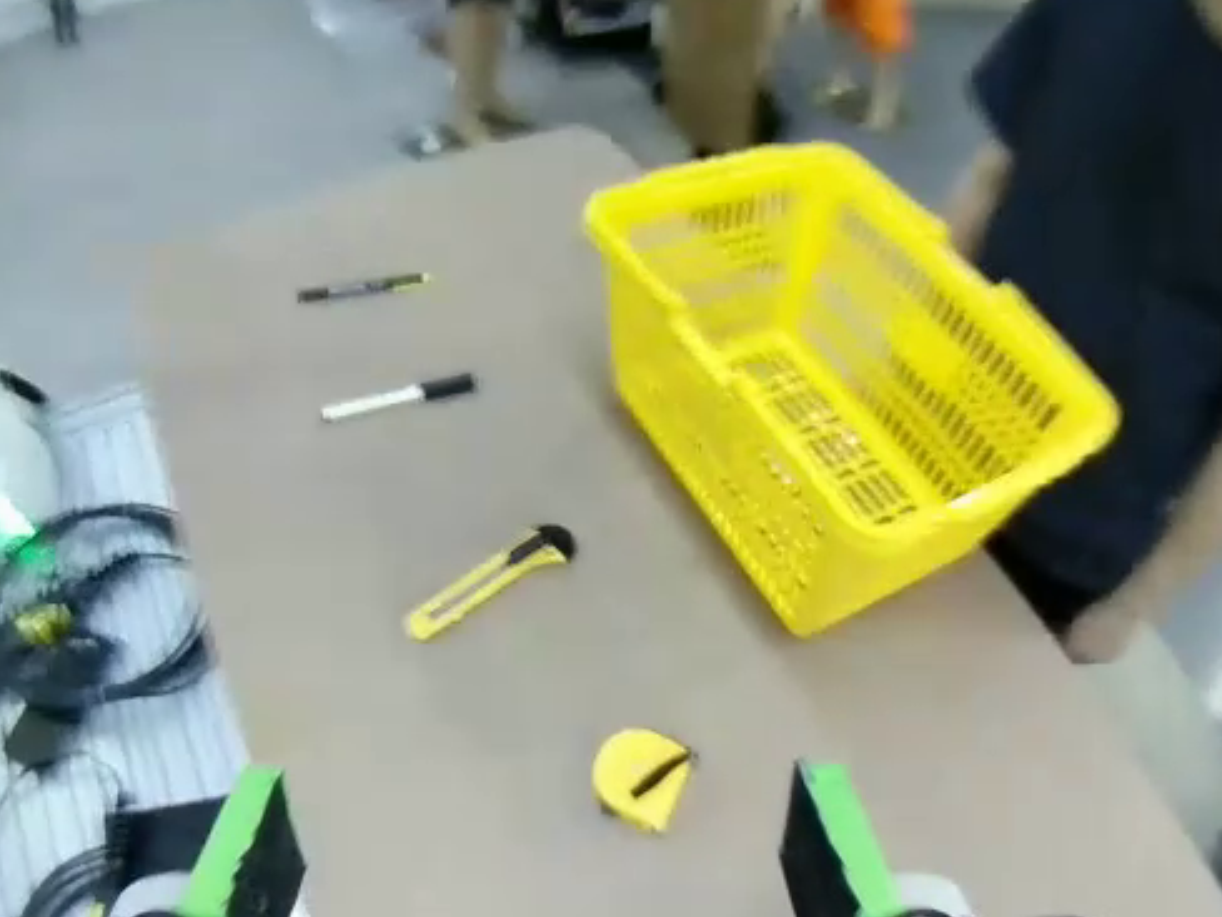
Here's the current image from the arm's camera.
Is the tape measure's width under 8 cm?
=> Yes.
